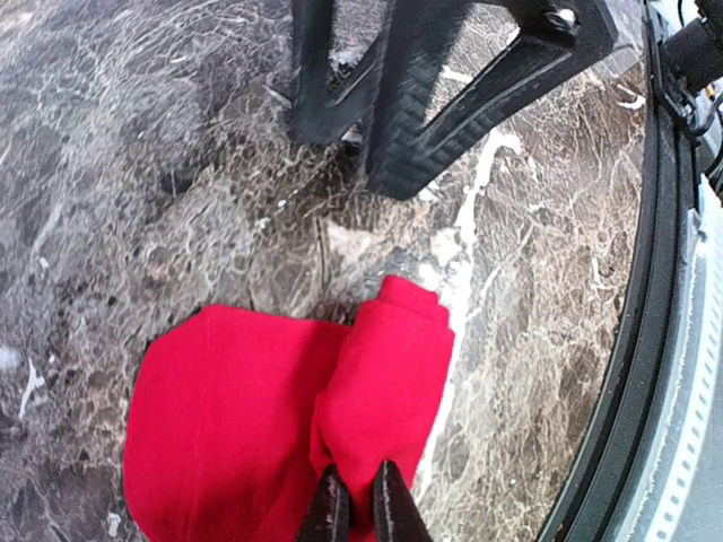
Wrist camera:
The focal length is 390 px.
How far does the camera sit from the surface at [340, 78]?
A. 0.057 m B. 0.088 m C. 0.135 m D. 0.208 m
C
Distance from the surface at [206, 297] to the surface at [340, 78]?
A. 0.043 m B. 0.020 m C. 0.009 m D. 0.094 m
D
Work out whether the surface at [661, 58] or the surface at [269, 323] is the more distant one.
A. the surface at [661, 58] B. the surface at [269, 323]
A
Need the farther of the surface at [670, 197] and the surface at [62, 449] from the camera.
A. the surface at [62, 449] B. the surface at [670, 197]
B
